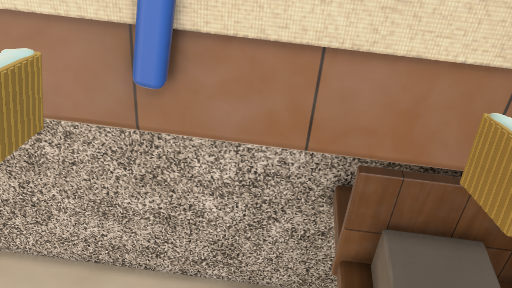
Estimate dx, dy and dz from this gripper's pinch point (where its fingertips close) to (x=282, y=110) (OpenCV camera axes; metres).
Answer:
(0.019, -0.016, 0.178)

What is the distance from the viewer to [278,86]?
1.200 feet

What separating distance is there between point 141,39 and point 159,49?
0.045 ft

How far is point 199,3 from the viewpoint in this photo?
1.074 feet

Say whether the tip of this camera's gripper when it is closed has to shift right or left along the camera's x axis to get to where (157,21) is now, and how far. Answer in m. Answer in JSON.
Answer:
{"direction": "left", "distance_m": 0.068}

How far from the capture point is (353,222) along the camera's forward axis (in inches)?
41.69

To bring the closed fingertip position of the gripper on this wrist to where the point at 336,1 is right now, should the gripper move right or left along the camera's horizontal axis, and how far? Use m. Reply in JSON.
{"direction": "right", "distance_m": 0.051}

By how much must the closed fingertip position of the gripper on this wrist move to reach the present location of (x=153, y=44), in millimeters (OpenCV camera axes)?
(-72, -58, 134)

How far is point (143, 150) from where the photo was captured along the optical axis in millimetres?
1357

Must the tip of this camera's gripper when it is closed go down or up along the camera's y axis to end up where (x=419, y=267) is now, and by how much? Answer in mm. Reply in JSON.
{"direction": "down", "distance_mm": 258}

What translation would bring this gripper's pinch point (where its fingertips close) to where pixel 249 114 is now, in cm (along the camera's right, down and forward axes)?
(-0.7, -1.3, 18.3)

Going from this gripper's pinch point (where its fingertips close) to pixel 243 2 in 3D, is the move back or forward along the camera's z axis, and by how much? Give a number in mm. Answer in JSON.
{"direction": "forward", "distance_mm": 124}

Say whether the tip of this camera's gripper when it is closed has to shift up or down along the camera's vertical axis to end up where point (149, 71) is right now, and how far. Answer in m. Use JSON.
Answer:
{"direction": "up", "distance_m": 0.042}

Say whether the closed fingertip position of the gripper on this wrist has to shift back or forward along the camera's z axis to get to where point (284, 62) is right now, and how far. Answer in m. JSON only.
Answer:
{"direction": "forward", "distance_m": 0.154}

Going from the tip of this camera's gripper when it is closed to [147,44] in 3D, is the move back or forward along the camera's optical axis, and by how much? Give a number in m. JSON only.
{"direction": "forward", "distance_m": 0.134}

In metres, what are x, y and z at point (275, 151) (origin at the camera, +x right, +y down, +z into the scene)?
(0.053, 0.020, 1.316)

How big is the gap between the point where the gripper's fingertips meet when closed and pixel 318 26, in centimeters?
15.2

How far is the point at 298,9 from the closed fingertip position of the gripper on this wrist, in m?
0.149

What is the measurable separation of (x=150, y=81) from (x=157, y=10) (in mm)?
54

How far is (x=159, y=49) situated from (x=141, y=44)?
13mm
